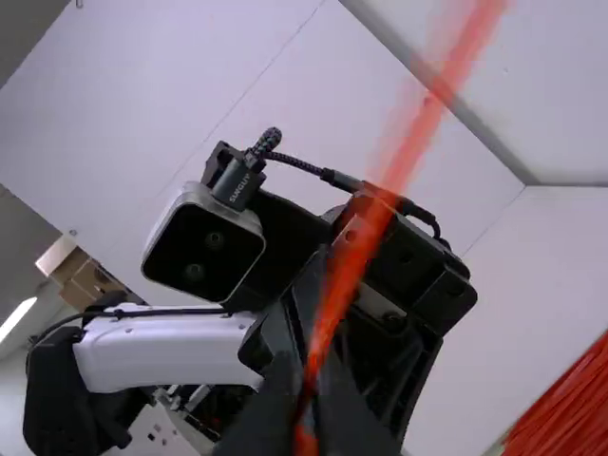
What is the true 3D distance from the surface at (215, 95) to the surface at (357, 270)?
[1] 72.9 cm [2] 46.7 cm
[1]
Determine the distance from the surface at (284, 304) to the surface at (514, 237).
[1] 536.1 cm [2] 72.8 cm [3] 141.6 cm [4] 275.5 cm
[2]
What distance separates the surface at (355, 310) from the camera?
[1] 21.5 cm [2] 15.0 cm
[2]
